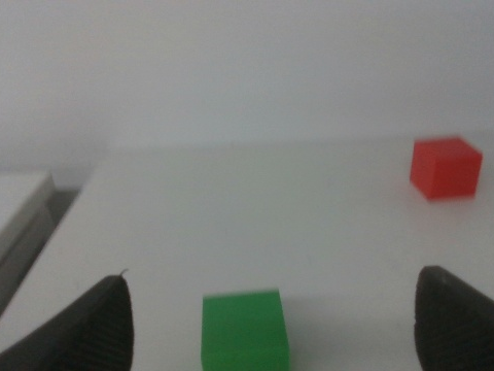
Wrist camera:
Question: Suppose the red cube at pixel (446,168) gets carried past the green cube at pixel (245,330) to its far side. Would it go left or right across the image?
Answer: Left

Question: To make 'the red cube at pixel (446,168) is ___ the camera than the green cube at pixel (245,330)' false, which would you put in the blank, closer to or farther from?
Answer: Closer to

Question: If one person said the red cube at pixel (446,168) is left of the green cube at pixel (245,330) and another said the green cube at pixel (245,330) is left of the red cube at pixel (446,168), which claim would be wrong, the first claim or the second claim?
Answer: The first claim

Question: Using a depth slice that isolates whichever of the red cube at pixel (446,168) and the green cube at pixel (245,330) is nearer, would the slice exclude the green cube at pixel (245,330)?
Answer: No

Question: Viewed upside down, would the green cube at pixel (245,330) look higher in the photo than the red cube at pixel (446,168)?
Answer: Yes

